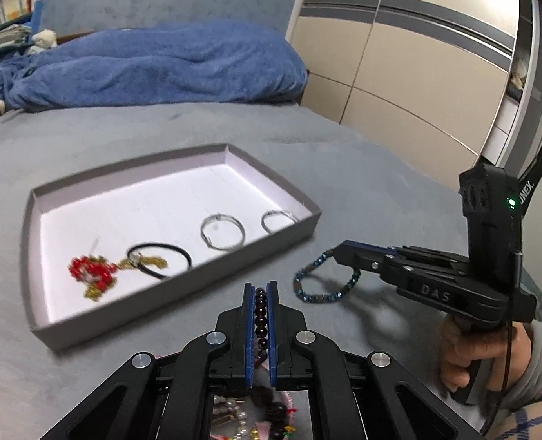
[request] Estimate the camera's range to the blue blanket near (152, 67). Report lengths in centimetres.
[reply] Roughly 67.7 cm
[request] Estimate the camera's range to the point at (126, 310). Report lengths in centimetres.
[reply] Roughly 13.3 cm
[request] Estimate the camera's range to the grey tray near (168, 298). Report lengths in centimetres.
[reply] Roughly 16.0 cm
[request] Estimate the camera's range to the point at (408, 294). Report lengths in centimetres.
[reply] Roughly 13.5 cm
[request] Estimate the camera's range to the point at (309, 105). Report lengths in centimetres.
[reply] Roughly 166.5 cm
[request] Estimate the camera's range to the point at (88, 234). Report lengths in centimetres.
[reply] Roughly 19.4 cm
